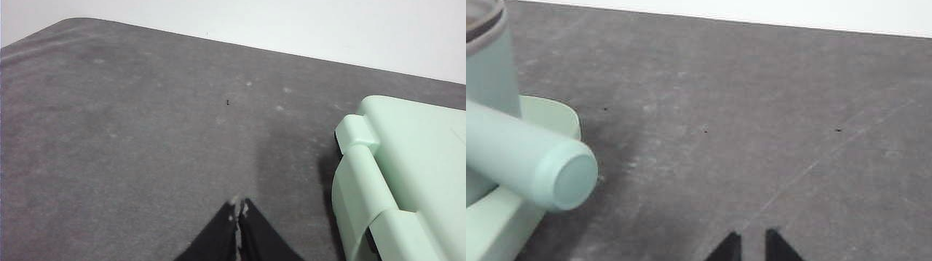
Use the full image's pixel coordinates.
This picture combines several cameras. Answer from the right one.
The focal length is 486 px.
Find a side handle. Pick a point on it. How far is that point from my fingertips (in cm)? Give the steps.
Where the fingertips would meet: pixel (755, 247), depth ~ 12.3 cm
Side handle: pixel (506, 154), depth ~ 20.4 cm
Forward = object depth - fingertip depth = 20.4 - 12.3 = 8.1 cm
Right of the fingertips ~ -10.3 cm
Down from the fingertips ~ -2.0 cm
Straight-line distance = sqrt(forward**2 + right**2 + down**2) = sqrt(8.1**2 + (-10.3)**2 + (-2.0)**2) = 13.3 cm
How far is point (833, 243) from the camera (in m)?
0.337
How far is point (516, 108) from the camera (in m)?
0.290
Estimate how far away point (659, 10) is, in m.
0.721
